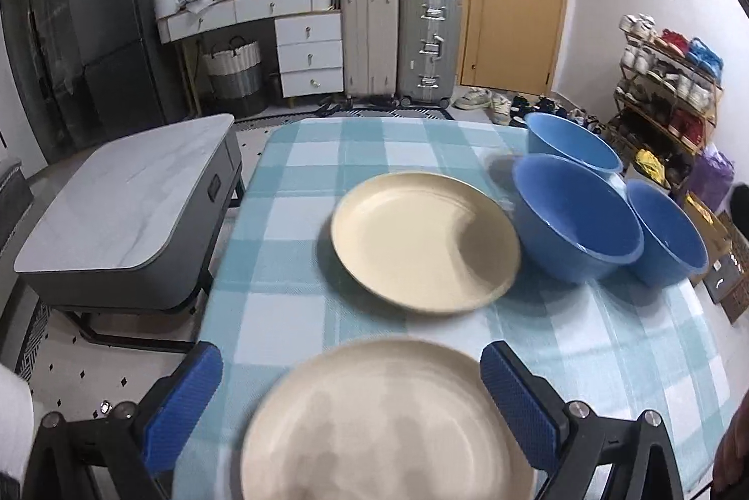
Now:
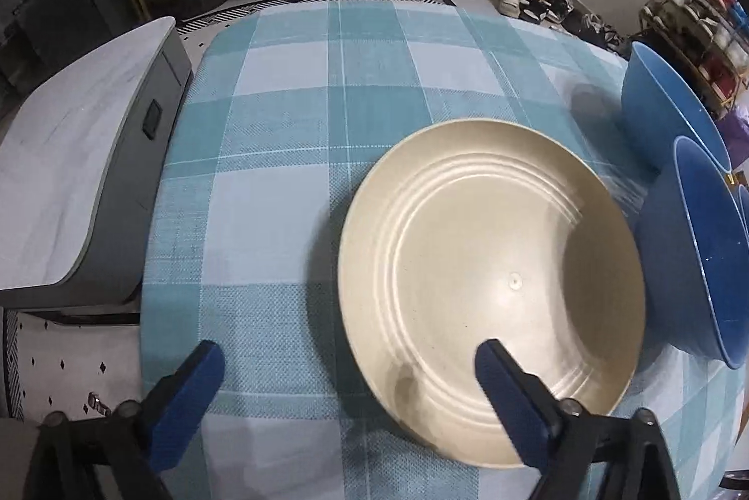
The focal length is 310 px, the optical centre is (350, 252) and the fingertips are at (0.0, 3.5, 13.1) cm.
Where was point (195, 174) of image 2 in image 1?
[262, 198]
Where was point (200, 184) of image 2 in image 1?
[264, 202]
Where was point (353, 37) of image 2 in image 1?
[354, 139]
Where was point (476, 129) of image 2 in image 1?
[412, 177]
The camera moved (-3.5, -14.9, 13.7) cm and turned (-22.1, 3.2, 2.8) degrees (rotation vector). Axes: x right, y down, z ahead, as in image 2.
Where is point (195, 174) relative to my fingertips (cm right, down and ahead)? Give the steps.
Match in image 1: (262, 198)
Lens distortion: large, but it has little effect on this depth
Corrected for the turn = (262, 198) rotated by (22.1, -3.2, -2.8) degrees = (221, 62)
Parallax in y = 62 - 174 = -112 px
Pixels from centre = 62 - 252 = -190 px
Depth = (focal length · move down - pixels from centre · move ahead) / parallax = (310 · (-14.9) - (-190) · 13.7) / (-112) = (-4619 - (-2603)) / (-112) = -2016 / (-112) = 18.0 cm
Right of the camera ≈ -10.2 cm
Down from the camera ≈ -5.1 cm
From the fingertips = (right, down, depth) - fingertips = (-10.2, -5.1, 18.0) - (0.0, 3.5, 13.1) = (-10.2, -8.6, 4.9) cm
Would closing now pinch that exact spot? no
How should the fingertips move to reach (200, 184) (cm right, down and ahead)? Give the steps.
Match in image 1: (264, 202)
Lens distortion: large, but it has little effect on this depth
Corrected for the turn = (264, 202) rotated by (22.1, -3.2, -2.8) degrees = (224, 67)
Parallax in y = 67 - 184 = -117 px
Pixels from centre = 67 - 252 = -185 px
Depth = (focal length · move down - pixels from centre · move ahead) / parallax = (310 · (-14.9) - (-185) · 13.7) / (-117) = (-4619 - (-2534.5)) / (-117) = -2084.5 / (-117) = 17.8 cm
Right of the camera ≈ -9.6 cm
Down from the camera ≈ -4.4 cm
From the fingertips = (right, down, depth) - fingertips = (-9.6, -4.4, 17.8) - (0.0, 3.5, 13.1) = (-9.6, -7.9, 4.7) cm
Would closing now pinch that exact spot? no
